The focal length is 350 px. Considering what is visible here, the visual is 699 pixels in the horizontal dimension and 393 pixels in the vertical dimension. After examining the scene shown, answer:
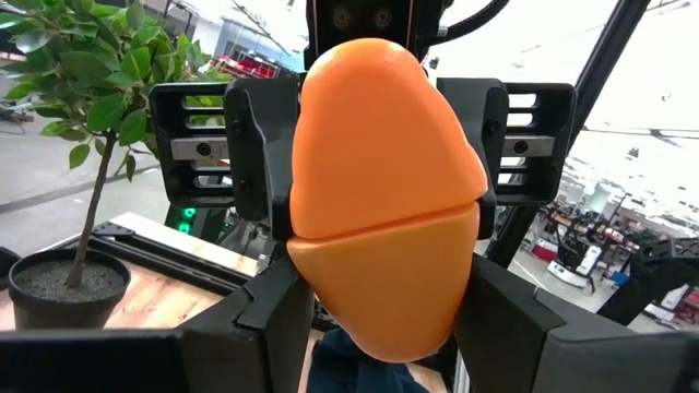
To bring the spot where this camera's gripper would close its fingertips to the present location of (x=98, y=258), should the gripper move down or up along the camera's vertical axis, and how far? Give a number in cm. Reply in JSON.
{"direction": "down", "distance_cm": 6.3}

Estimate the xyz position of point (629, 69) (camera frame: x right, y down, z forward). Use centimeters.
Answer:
(279.2, -130.9, 351.2)

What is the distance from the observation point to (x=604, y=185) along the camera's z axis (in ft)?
13.450

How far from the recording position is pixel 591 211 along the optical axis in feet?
13.874

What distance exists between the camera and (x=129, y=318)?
0.536m

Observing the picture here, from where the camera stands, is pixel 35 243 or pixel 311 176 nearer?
pixel 311 176

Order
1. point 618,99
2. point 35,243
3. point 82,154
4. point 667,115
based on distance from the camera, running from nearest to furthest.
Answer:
point 82,154
point 35,243
point 667,115
point 618,99

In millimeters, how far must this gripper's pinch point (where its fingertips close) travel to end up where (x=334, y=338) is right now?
524

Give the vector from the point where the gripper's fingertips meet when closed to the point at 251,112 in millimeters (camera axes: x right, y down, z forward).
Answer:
(-46, -50, 17)

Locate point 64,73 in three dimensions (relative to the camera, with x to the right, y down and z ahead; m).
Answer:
(-0.255, -0.112, 0.311)

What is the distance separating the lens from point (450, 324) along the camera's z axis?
90 mm

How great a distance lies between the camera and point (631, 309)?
665 millimetres

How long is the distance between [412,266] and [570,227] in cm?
521.5

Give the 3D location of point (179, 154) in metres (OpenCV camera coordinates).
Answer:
(-0.075, -0.020, 0.153)

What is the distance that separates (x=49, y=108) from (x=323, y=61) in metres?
0.428

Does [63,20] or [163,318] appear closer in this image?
[63,20]

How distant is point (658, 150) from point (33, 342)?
487.3 centimetres

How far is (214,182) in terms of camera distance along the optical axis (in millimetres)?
172

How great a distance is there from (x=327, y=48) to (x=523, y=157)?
106 mm

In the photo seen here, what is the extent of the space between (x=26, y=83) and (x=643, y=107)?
4.698m

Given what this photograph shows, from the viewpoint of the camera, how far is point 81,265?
1.444 feet

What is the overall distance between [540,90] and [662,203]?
15.824ft

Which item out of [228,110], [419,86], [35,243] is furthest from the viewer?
[35,243]

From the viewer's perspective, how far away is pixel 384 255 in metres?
0.079

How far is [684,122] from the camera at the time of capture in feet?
10.819

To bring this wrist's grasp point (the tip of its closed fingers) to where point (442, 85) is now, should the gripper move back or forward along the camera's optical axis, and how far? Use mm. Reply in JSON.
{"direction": "forward", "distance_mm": 26}
